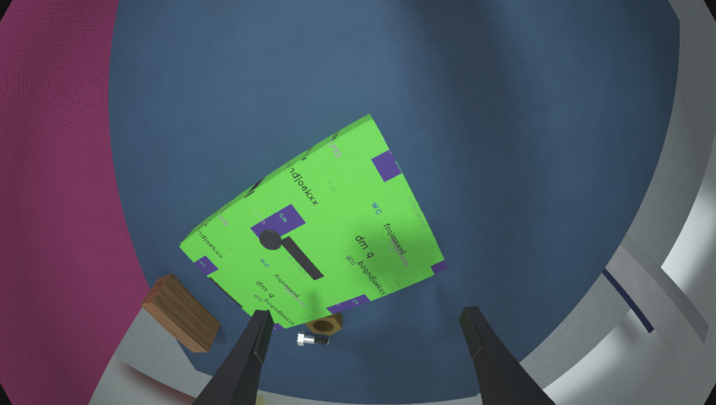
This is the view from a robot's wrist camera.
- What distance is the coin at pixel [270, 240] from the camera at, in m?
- Somewhere near 0.194 meters.
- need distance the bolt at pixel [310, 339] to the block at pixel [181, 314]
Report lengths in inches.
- approx 7.0 inches
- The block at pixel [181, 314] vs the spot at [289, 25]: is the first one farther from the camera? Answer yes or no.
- yes
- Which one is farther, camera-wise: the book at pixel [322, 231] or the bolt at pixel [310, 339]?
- the bolt
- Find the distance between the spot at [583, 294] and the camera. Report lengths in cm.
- 30.8 centimeters.
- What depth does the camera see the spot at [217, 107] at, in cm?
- Maybe 17.2 centimeters.
